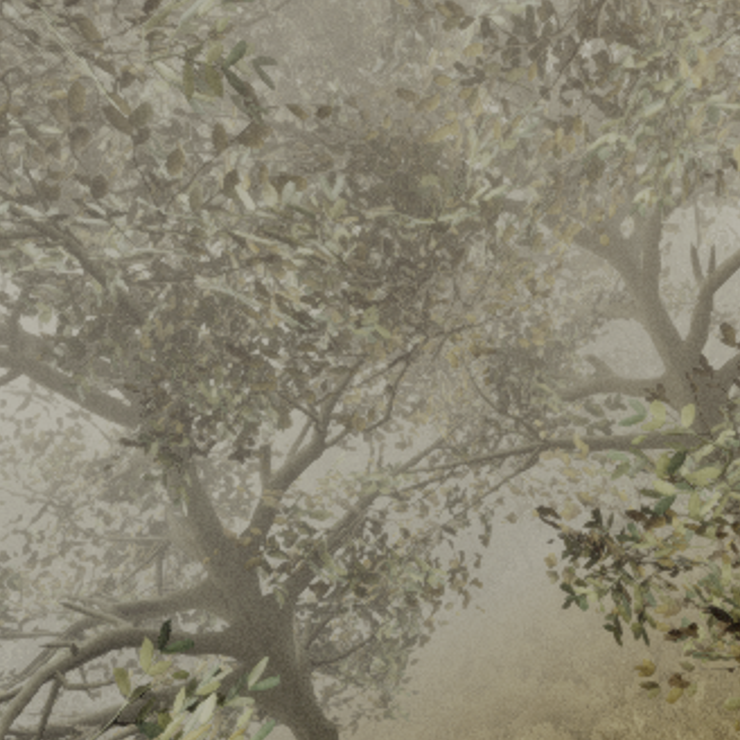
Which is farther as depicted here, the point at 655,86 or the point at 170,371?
the point at 170,371

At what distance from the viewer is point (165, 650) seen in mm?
4353

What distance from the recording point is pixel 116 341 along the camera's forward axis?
282 inches

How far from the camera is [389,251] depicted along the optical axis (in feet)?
22.1

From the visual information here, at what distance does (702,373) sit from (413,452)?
3009 cm

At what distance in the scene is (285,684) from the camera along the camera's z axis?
7.86 meters

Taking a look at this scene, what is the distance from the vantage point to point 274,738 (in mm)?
24280

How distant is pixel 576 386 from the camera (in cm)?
909

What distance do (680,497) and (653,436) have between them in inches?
497

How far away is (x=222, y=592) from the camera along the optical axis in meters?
8.40

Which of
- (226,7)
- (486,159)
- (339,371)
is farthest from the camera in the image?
(339,371)

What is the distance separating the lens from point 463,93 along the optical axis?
17.3 feet

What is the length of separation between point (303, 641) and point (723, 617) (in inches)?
252

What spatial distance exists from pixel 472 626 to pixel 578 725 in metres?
19.0

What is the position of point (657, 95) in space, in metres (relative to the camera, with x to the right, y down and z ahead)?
(2.68, -2.49, 6.69)

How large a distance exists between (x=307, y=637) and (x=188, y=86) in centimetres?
721

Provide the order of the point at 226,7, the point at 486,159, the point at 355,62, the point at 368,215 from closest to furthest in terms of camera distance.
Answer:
the point at 226,7, the point at 486,159, the point at 368,215, the point at 355,62

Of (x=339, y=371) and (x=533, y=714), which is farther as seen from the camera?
(x=533, y=714)

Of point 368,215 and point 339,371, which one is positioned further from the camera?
point 339,371

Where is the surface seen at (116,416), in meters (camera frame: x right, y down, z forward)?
(-2.80, 0.59, 8.72)

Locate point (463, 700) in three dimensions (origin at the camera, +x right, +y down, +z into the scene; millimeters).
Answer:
(1988, 6999, 14354)

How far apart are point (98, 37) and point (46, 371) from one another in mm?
4208
